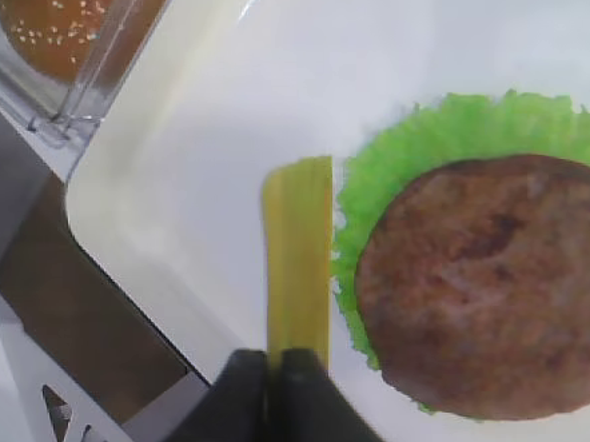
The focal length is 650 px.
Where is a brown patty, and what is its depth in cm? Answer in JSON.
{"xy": [501, 287], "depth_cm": 21.2}
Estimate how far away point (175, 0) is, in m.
0.293
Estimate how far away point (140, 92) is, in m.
0.311
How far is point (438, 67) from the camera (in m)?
0.262
